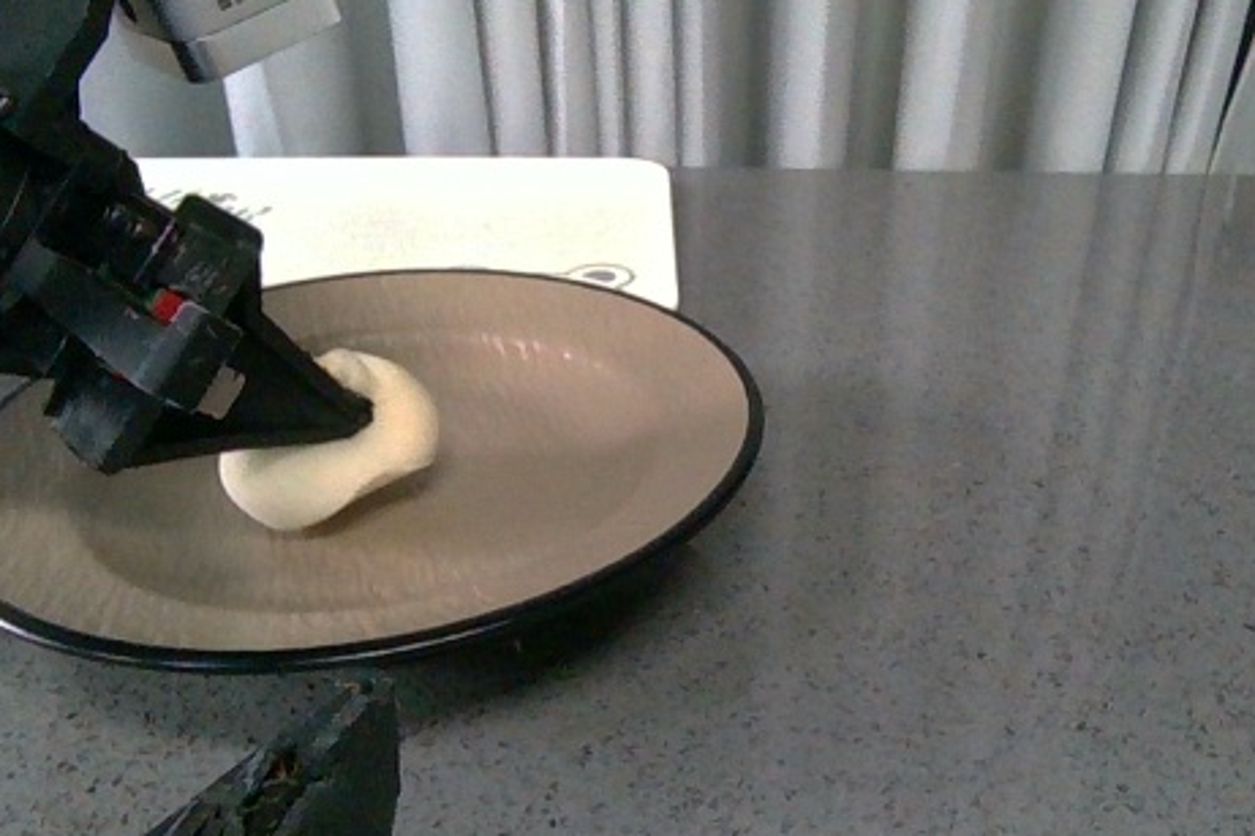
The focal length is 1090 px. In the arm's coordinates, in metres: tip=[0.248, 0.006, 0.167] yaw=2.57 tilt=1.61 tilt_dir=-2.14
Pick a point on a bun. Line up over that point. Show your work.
Bun: at (366, 450)
Where the gripper would land: below the image
Gap right in the image ≈ -0.113 m
Gap up in the image ≈ 0.200 m
Image right, in the arm's axes = (cos(yaw), sin(yaw)) = (cos(2.57), sin(2.57)) = (-0.841, 0.541)
Image up, in the arm's axes = (-sin(yaw), cos(yaw)) = (-0.541, -0.841)
Move = gap right × image right + gap up × image up = -0.113 × (-0.841, 0.541) + 0.200 × (-0.541, -0.841) = (-0.013, -0.229) m
New position = tip + move = (0.248, 0.006) + (-0.013, -0.229) = (0.235, -0.223) m
Length of the move = √((-0.013)² + (-0.229)²) = 0.229 m
Lined up to begin with (within 0.02 m)? 0.229 ≥ 0.02, so no
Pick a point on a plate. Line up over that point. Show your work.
Plate: at (573, 439)
Where the gripper would land: below the image
Gap right in the image ≈ -0.058 m
Gap up in the image ≈ 0.233 m
Image right, in the arm's axes = (cos(yaw), sin(yaw)) = (cos(2.57), sin(2.57)) = (-0.841, 0.541)
Image up, in the arm's axes = (-sin(yaw), cos(yaw)) = (-0.541, -0.841)
Move = gap right × image right + gap up × image up = -0.058 × (-0.841, 0.541) + 0.233 × (-0.541, -0.841) = (-0.077, -0.227) m
New position = tip + move = (0.248, 0.006) + (-0.077, -0.227) = (0.171, -0.221) m
Length of the move = √((-0.077)² + (-0.227)²) = 0.240 m
Lined up to begin with (within 0.02 m)? 0.240 ≥ 0.02, so no
